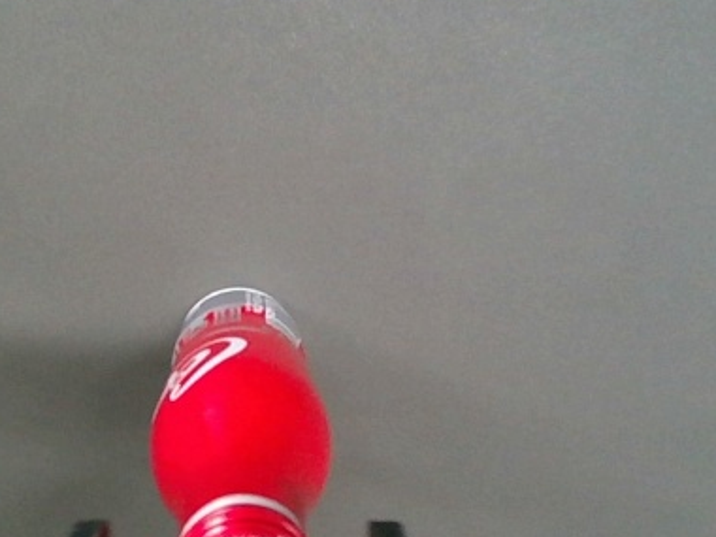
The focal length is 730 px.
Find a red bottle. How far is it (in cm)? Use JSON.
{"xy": [242, 453], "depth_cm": 15.9}
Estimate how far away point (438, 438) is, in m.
0.32
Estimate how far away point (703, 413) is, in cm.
32.9
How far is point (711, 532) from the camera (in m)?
0.34
